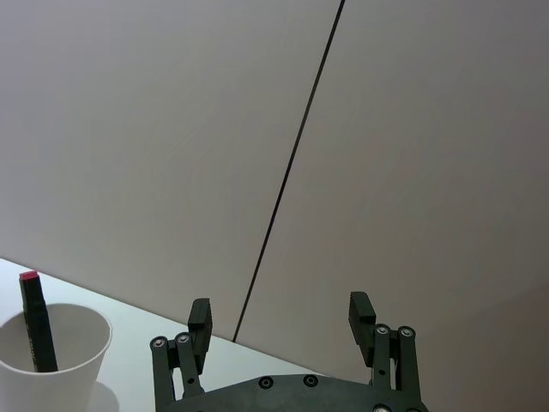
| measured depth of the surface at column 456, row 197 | 0.404 m |
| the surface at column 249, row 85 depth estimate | 0.408 m |
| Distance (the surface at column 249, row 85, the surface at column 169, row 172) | 0.156 m |
